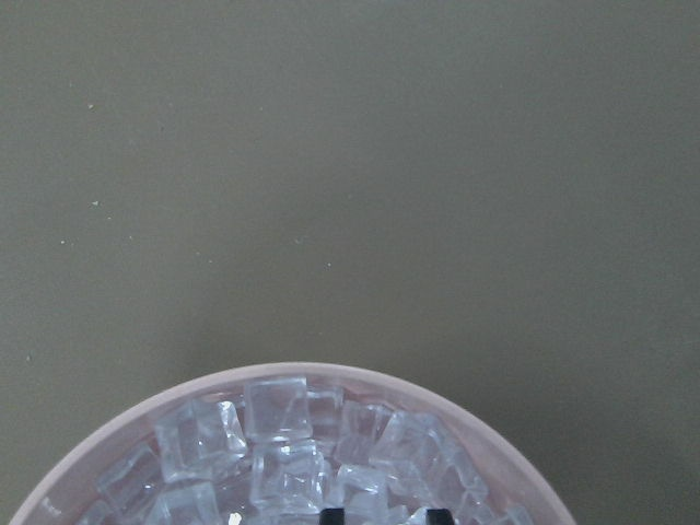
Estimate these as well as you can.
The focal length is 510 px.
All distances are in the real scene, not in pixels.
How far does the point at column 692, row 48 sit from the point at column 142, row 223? 0.300 m
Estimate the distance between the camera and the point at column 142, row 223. 0.254 m
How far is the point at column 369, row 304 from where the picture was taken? 0.253 m
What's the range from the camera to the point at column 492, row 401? 0.251 m
